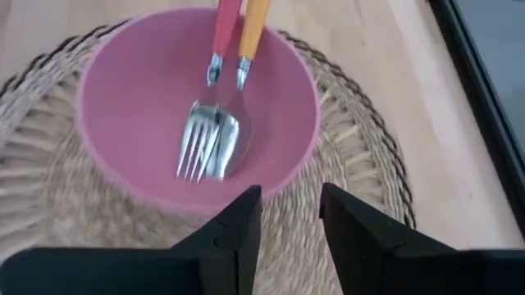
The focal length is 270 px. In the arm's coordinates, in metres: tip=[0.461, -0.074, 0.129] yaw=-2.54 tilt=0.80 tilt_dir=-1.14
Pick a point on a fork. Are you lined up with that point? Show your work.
Fork: at (201, 129)
Where the gripper would land if it went straight down: (250, 231)
Error right in the picture ≈ -0.046 m
Error up in the picture ≈ 0.073 m
Picture right, in the arm's axes = (cos(yaw), sin(yaw)) = (cos(-2.54), sin(-2.54)) = (-0.824, -0.566)
Picture up, in the arm's axes = (-sin(yaw), cos(yaw)) = (0.566, -0.824)
Move = error right · picture right + error up · picture up = -0.046 · (-0.824, -0.566) + 0.073 · (0.566, -0.824) = (0.079, -0.034) m
New position = tip + move = (0.461, -0.074) + (0.079, -0.034) = (0.540, -0.108) m
Length of the move = √(0.079² + (-0.034)²) = 0.086 m
Lined up (within 0.02 m)? 0.086 ≥ 0.02, so no
